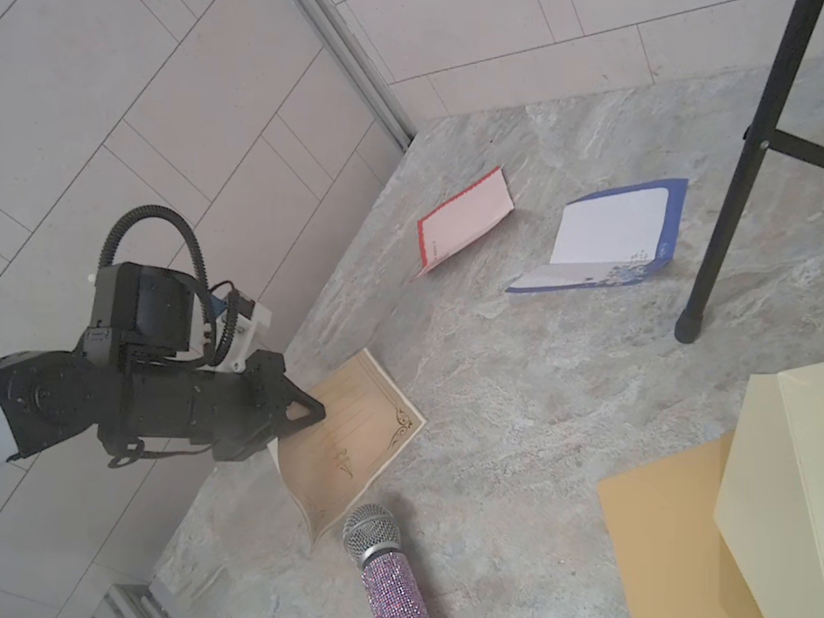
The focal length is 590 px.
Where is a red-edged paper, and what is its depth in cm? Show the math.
Pixel: (477, 210)
Edges: (420, 248), (507, 189)
Size in the image = sqrt((507 - 420)^2 + (248 - 189)^2) = 105 px
Physical size ≈ 12.5 cm
Distance = focal length * physical size / size in the image = 590 * 12.5 / 105 = 70.2 cm
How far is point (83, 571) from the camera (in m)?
0.724
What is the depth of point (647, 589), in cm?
40.1
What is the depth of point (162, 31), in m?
0.695
